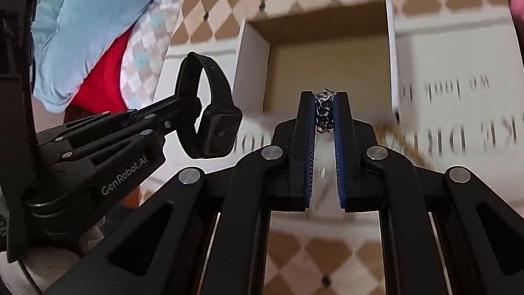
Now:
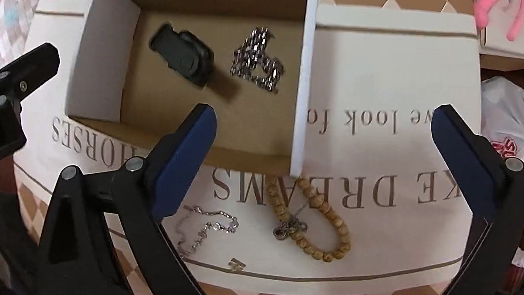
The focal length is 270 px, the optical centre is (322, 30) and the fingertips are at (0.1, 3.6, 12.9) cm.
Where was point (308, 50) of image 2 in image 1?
[393, 49]
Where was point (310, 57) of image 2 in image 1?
[395, 53]
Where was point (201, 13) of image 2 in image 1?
[313, 40]
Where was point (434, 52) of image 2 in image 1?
[480, 36]
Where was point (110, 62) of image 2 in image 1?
[255, 80]
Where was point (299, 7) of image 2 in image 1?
[382, 22]
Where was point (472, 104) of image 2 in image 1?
[514, 68]
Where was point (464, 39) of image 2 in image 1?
[503, 23]
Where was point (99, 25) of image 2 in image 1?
[248, 57]
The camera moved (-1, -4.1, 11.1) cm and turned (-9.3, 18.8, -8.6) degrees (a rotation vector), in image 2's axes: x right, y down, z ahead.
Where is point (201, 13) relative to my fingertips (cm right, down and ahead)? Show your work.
In image 1: (313, 40)
Lens distortion: small
Without the rotation = (313, 40) rotated by (9.3, -18.8, 8.6) degrees = (222, -14)
Parallax in y = -14 − 13 = -27 px
Pixels from centre = -14 − 30 = -44 px
Depth = (focal length × move down − pixels from centre × move ahead) / parallax = (270 × (-4.1) − (-44) × 11.1) / (-27) = (-1107 − (-488.4)) / (-27) = -618.6 / (-27) = 22.9 cm
Right of the camera ≈ -11.2 cm
Down from the camera ≈ -1.6 cm
From the fingertips = (right, down, depth) − fingertips = (-11.2, -1.6, 22.9) − (0.1, 3.6, 12.9) = (-11.3, -5.2, 10.0) cm
Is that point where the fingertips would close? no
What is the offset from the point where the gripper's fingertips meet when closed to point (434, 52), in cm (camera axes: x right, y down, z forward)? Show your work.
In image 1: (480, 36)
Lens distortion: too large to triangulate
Depth ≈ 22.9 cm
Right of the camera ≈ 10.1 cm
Down from the camera ≈ 2.0 cm
From the fingertips = (right, down, depth) − fingertips = (10.1, 2.0, 22.9) − (0.1, 3.6, 12.9) = (10.0, -1.6, 10.0) cm
Is that point where the fingertips would close? no
